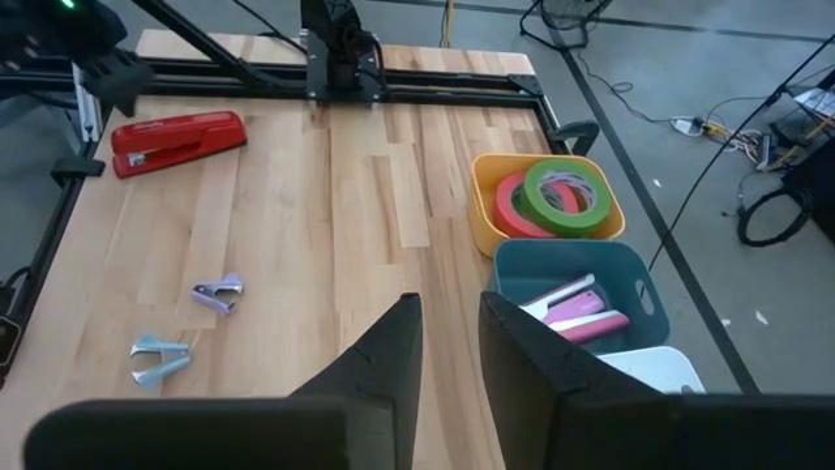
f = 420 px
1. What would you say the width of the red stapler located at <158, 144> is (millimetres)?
62 millimetres.
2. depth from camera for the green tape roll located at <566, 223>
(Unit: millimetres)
554 millimetres.
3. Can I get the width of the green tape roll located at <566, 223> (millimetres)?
118 millimetres.
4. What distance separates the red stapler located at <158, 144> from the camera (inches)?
23.0 inches.
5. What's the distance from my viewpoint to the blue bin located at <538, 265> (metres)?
0.569 metres.
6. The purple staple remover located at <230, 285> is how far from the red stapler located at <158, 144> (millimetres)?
242 millimetres.
